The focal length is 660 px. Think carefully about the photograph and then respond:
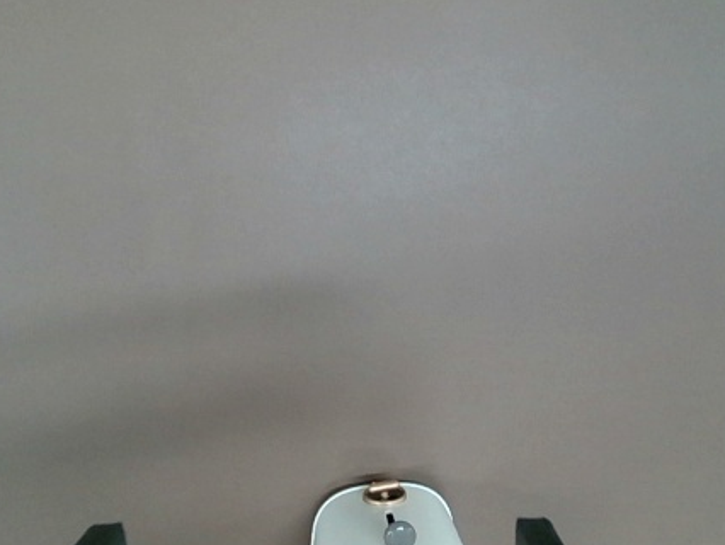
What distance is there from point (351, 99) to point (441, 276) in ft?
0.591

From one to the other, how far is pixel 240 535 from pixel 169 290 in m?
0.248

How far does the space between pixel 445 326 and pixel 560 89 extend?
0.791 ft

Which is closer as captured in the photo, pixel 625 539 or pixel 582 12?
pixel 582 12

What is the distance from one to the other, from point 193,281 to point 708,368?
1.654 feet

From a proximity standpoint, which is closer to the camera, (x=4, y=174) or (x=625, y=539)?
(x=4, y=174)

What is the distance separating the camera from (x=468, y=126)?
1.973ft

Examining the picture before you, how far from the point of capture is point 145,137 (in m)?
0.585

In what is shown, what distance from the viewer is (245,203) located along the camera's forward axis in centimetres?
59.7

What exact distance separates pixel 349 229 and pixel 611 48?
0.949 ft

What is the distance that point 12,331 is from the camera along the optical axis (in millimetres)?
596

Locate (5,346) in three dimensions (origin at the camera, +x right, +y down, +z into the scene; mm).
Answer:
(-325, 68, 597)

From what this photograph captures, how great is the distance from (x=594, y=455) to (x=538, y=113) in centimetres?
33.6

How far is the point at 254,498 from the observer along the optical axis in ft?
2.059

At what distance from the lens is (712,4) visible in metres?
0.601

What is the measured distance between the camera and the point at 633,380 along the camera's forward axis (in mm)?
637

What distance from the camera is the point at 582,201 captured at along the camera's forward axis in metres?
0.614

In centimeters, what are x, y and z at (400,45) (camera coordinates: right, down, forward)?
(3.4, -20.2, 59.0)

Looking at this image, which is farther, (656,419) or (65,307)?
(656,419)

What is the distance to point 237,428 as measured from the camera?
0.619m

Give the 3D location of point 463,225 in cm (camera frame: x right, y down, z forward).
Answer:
(9.3, -4.3, 61.1)
